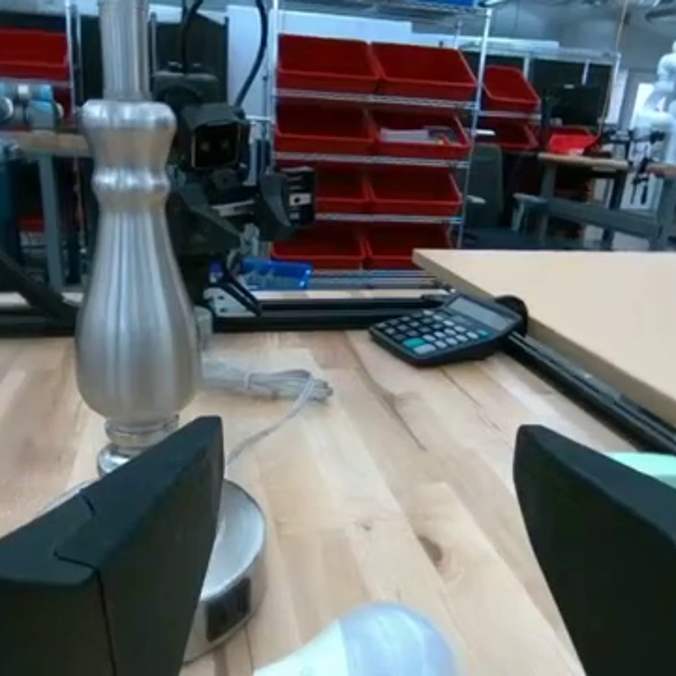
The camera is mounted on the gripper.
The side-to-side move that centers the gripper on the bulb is 15 mm right.
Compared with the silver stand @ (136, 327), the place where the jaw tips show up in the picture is lower.
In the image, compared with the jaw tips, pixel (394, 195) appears higher.
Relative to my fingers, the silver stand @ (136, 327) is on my left.
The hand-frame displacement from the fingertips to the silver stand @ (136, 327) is 88 mm left, 30 mm down and 148 mm forward.
